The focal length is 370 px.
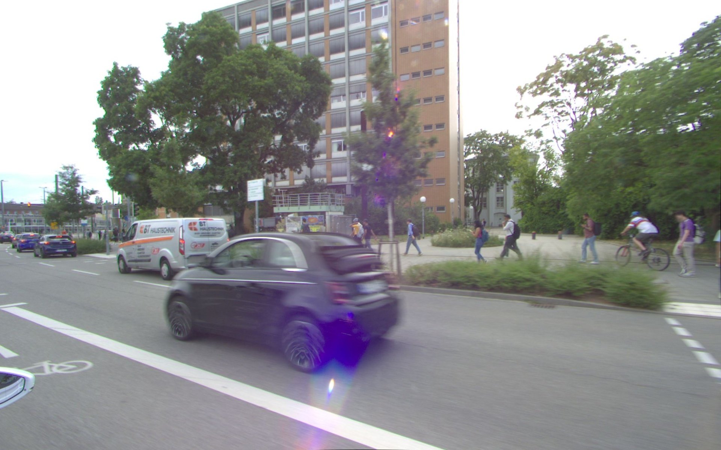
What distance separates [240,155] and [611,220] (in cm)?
2706

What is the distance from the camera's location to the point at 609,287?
737cm

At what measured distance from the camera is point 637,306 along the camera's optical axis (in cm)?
708

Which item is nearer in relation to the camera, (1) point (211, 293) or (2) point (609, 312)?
(1) point (211, 293)

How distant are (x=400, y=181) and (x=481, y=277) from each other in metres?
3.29

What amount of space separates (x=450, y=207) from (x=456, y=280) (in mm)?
42351

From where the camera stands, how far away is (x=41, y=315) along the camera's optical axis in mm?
6720

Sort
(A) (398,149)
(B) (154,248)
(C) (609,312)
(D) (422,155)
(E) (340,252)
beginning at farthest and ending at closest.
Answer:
(B) (154,248), (D) (422,155), (A) (398,149), (C) (609,312), (E) (340,252)

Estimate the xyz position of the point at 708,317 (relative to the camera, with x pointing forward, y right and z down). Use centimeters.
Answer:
(650, 613, 144)

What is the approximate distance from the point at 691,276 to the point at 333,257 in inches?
421

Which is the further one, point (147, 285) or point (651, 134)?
point (651, 134)

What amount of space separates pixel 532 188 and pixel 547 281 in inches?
1603

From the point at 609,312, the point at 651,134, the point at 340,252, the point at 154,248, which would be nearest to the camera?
the point at 340,252

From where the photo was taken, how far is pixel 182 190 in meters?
17.4

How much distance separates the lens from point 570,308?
740 cm

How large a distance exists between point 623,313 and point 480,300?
2.62m

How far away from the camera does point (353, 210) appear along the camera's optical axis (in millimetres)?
36856

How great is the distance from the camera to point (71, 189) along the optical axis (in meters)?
29.1

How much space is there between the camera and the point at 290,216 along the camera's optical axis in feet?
86.0

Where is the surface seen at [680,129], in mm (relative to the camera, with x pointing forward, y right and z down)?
(10428, 9033, -2801)

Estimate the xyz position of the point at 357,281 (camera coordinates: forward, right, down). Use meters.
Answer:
(3.96, -0.04, 0.51)

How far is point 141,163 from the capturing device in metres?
29.7
